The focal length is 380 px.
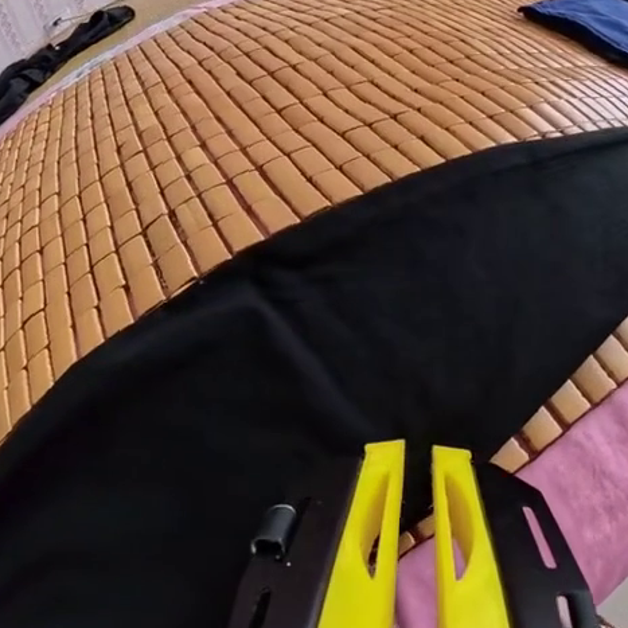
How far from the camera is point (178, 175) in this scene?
1.132ft

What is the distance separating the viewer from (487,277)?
225mm

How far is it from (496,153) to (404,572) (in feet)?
1.047

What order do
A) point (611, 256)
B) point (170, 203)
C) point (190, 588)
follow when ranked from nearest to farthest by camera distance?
point (190, 588) → point (611, 256) → point (170, 203)

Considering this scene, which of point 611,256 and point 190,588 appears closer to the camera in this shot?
point 190,588

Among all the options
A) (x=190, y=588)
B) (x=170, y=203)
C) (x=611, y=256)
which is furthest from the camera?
(x=170, y=203)

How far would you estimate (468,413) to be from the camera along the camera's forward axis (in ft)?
0.605

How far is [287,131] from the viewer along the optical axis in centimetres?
35.5

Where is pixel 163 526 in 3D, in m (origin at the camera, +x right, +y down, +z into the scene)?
(-0.088, 0.105, 0.180)

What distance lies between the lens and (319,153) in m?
0.324

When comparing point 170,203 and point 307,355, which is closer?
point 307,355

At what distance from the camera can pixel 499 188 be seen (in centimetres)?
26.7

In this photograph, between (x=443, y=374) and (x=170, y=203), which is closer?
(x=443, y=374)

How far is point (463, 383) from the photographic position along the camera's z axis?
19.3 centimetres

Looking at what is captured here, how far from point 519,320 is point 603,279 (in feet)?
0.267

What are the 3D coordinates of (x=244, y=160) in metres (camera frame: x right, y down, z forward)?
(-0.065, -0.136, 0.337)

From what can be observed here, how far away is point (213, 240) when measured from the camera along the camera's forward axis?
28.6 cm

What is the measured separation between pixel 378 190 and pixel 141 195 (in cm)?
21.2

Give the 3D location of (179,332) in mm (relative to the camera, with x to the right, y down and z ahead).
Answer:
(-86, 8, 244)

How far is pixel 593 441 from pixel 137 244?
35.5 centimetres

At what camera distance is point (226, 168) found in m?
0.334

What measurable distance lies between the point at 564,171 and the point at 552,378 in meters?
0.196

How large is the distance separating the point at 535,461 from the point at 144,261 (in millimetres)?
304
